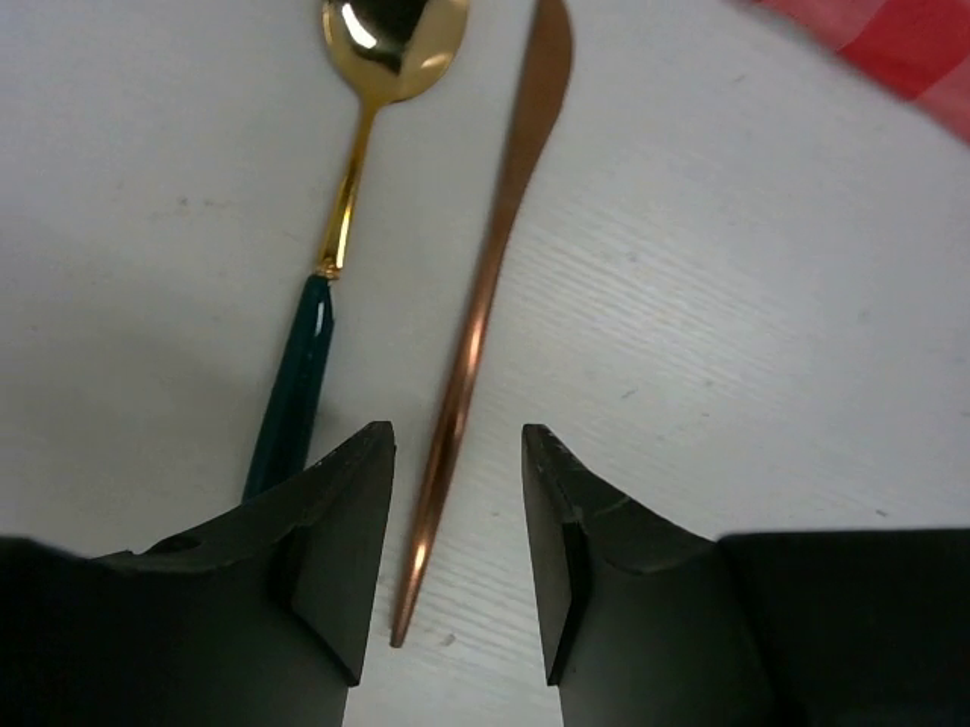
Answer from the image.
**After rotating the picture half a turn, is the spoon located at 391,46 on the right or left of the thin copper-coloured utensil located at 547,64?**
Right.

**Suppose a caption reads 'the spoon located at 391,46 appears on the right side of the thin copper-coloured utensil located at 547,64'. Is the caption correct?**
No.

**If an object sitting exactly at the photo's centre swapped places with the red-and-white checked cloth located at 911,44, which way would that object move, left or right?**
Right.

